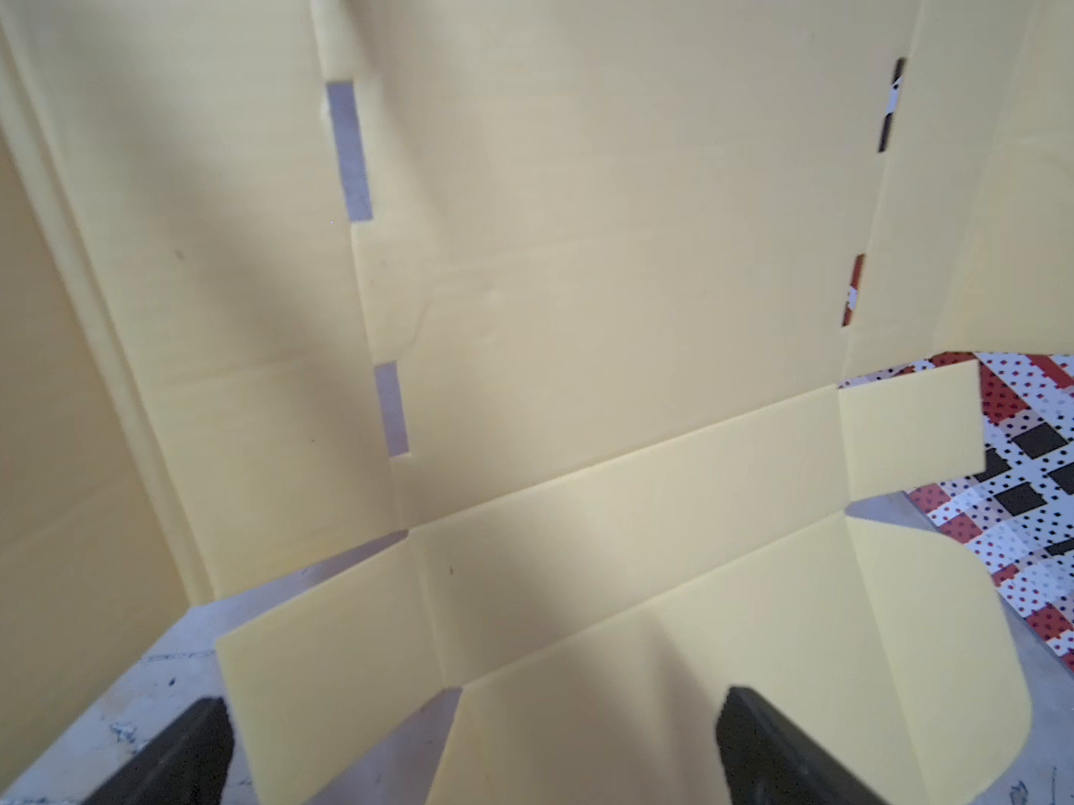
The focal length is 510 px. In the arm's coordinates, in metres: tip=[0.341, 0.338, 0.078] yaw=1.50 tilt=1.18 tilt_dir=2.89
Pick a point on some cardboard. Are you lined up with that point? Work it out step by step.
Cardboard: pixel (65, 440)
Spot straight below the gripper: (362, 779)
Error right in the picture ~ -0.073 m
Error up in the picture ~ 0.029 m
Picture right, in the arm's axes = (cos(yaw), sin(yaw)) = (cos(1.50), sin(1.50)) = (0.071, 0.997)
Picture up, in the arm's axes = (-sin(yaw), cos(yaw)) = (-0.997, 0.071)
Move = error right * picture right + error up * picture up = -0.073 * (0.071, 0.997) + 0.029 * (-0.997, 0.071) = (-0.034, -0.071) m
Target = tip + move = (0.341, 0.338) + (-0.034, -0.071) = (0.307, 0.267) m
Distance to move = sqrt((-0.034)**2 + (-0.071)**2) = 0.079 m
Lined up (within 0.02 m)? 0.079 >= 0.02, so no
